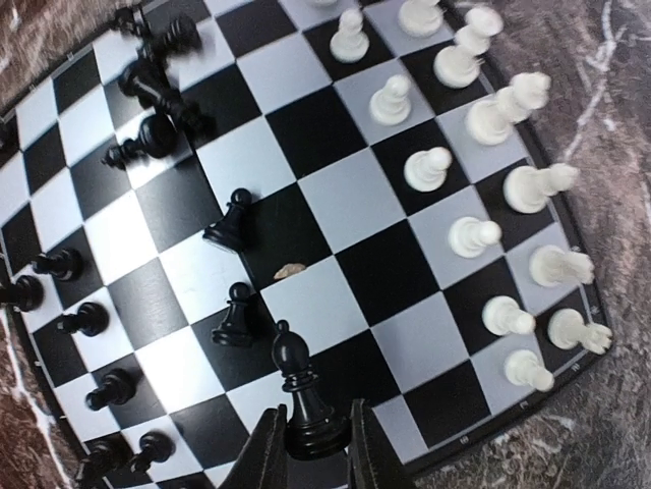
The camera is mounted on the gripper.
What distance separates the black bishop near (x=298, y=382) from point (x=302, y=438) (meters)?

0.015 m

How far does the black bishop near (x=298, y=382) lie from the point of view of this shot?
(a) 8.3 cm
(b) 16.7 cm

a

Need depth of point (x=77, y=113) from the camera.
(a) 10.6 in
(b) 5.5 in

b

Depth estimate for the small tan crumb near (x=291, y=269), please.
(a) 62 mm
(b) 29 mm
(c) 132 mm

c

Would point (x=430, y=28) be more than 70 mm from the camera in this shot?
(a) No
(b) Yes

b

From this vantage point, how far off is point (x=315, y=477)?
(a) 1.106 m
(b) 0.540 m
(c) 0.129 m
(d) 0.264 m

c

